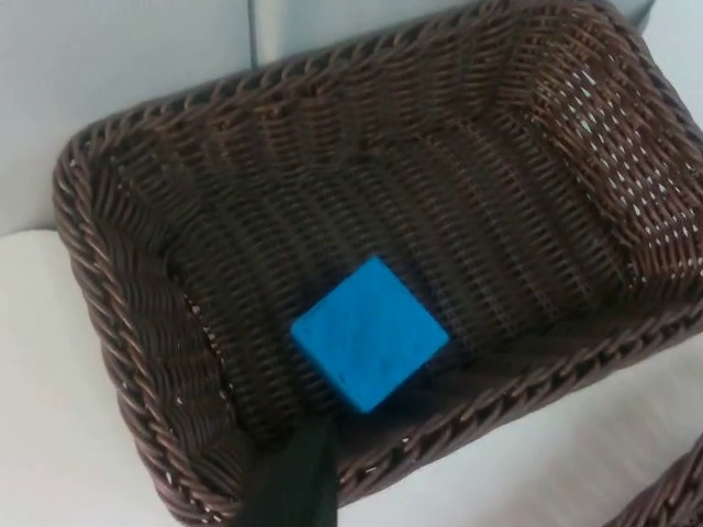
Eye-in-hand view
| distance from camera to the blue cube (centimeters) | 28 |
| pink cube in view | nope |
